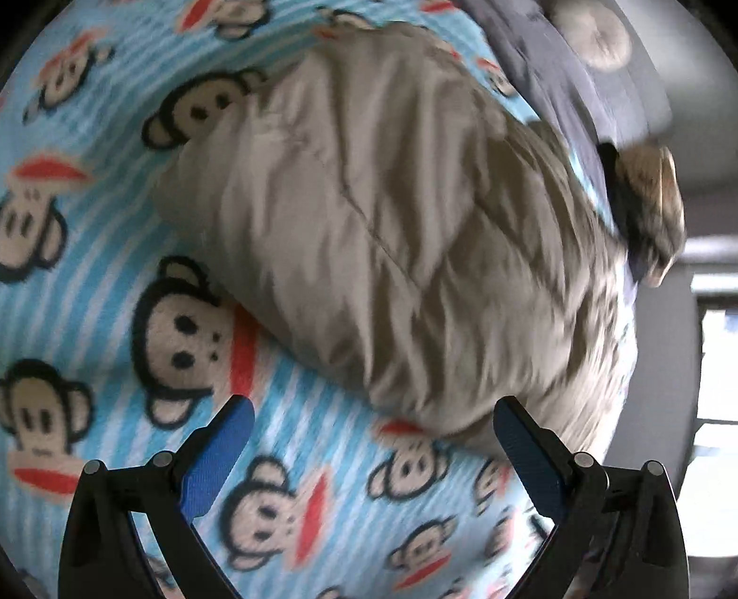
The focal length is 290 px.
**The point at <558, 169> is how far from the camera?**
Approximately 192 mm

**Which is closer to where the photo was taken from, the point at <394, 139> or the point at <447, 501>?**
The point at <394, 139>

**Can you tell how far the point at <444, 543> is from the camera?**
Approximately 204 mm

